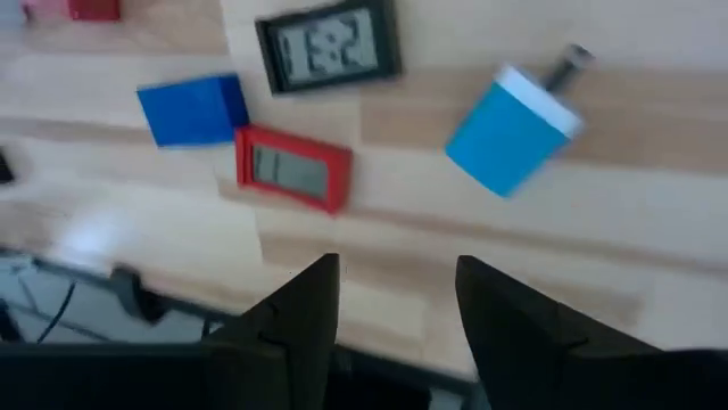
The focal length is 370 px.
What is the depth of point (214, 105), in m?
0.19
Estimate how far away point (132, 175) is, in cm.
26.1
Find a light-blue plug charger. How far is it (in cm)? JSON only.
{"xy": [509, 122], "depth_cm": 13.0}
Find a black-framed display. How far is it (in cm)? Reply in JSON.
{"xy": [327, 48], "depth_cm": 15.6}
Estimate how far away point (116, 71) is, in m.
0.22
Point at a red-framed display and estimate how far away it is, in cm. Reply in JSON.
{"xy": [292, 171], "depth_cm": 19.2}
